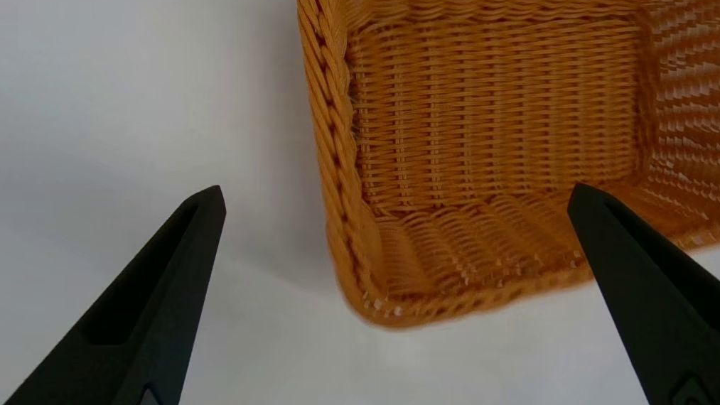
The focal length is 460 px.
Operator: How far is the spot at (659,69) from me, looking through this camera in inches? Answer in a sentence.
Robot: From the lens, the spot at (659,69) is about 13.3 in away.
Operator: How far is the spot at (290,18) from me, looking through this camera in inches? Answer in a sentence.
Robot: From the lens, the spot at (290,18) is about 11.2 in away.
Operator: How far is the spot at (64,214) from me, looking through this camera in inches? Answer in a sentence.
Robot: From the lens, the spot at (64,214) is about 10.2 in away.
Operator: How far is the spot at (49,258) from me, looking through this camera in inches? Answer in a sentence.
Robot: From the lens, the spot at (49,258) is about 10.1 in away.
Operator: How far is the spot at (366,87) from me, looking through this camera in inches? Answer in a sentence.
Robot: From the lens, the spot at (366,87) is about 11.7 in away.
